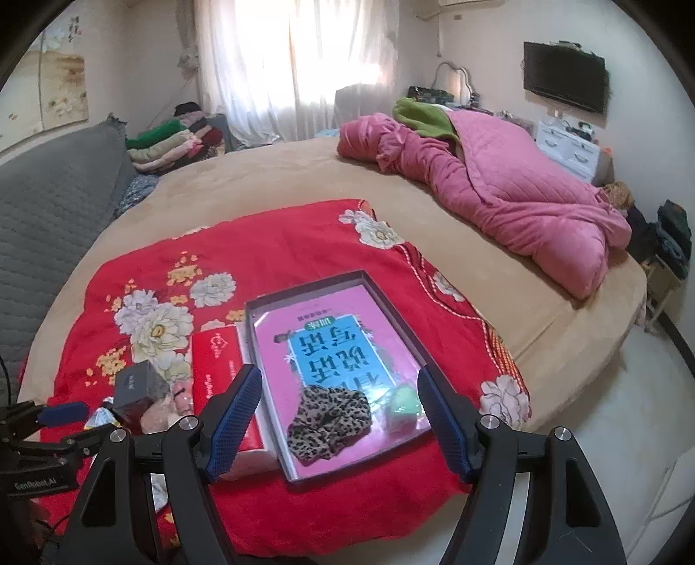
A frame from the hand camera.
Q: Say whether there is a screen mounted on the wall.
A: Yes, a dark flat screen
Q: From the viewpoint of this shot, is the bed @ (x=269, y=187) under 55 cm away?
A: no
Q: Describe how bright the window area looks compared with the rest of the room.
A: Much brighter, partly washed out
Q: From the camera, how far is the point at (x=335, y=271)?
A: About 52.6 cm from the camera.
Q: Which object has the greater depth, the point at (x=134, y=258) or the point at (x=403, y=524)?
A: The point at (x=134, y=258) is the more distant one.
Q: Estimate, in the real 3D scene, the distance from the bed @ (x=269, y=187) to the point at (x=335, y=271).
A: Close to 59.0 cm.
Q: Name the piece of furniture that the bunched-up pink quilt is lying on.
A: The bed
